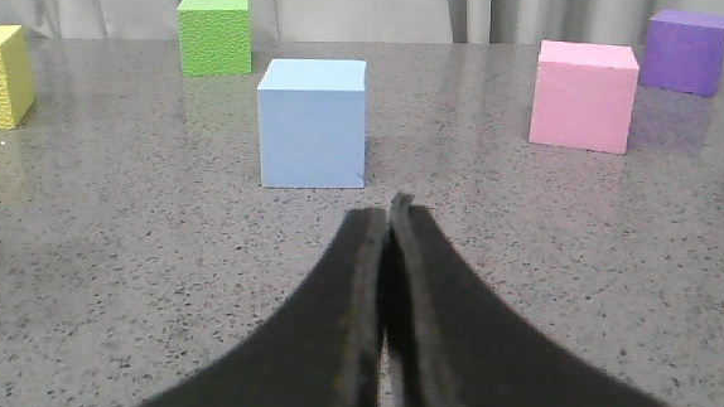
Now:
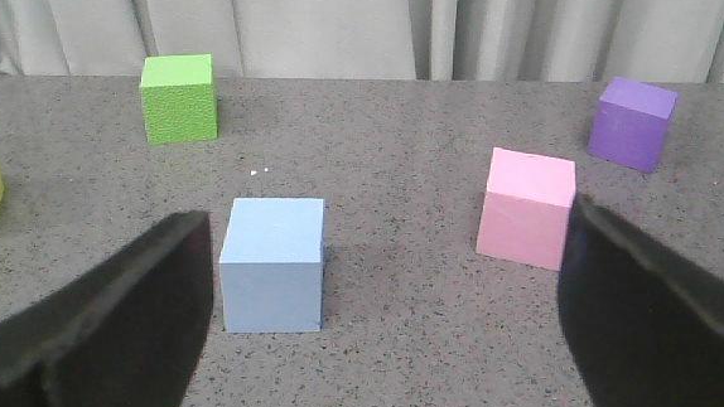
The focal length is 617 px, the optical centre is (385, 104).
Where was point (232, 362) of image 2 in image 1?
[269, 206]
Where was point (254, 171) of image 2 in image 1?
hidden
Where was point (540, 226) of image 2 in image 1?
[600, 96]
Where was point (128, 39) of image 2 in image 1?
out of view
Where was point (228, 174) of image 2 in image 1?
hidden
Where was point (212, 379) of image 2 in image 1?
[246, 217]
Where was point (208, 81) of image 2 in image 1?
[245, 8]
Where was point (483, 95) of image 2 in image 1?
[524, 51]
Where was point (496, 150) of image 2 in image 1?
[545, 43]
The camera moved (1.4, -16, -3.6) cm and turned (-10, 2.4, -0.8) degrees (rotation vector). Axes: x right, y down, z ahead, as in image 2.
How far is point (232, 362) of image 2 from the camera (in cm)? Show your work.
Same point in image 1: (269, 206)
Lens distortion: small
Corrected for the turn = (269, 206) rotated by (10, -2.4, 0.8) degrees = (243, 96)
Shift in y = 96 − 362 = -266 px
Pixels from centre = 96 − 104 = -8 px
Depth = (focal length × move down − pixels from centre × move ahead) ÷ shift = (617 × (-16) − (-8) × (-3.6)) ÷ (-266) = (-9872 − 28.8) ÷ (-266) = -9900.8 ÷ (-266) = 37.2 cm
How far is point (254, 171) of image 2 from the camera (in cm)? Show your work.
Same point in image 1: hidden, so can't triangulate
Depth by eye ≈ 54.2 cm
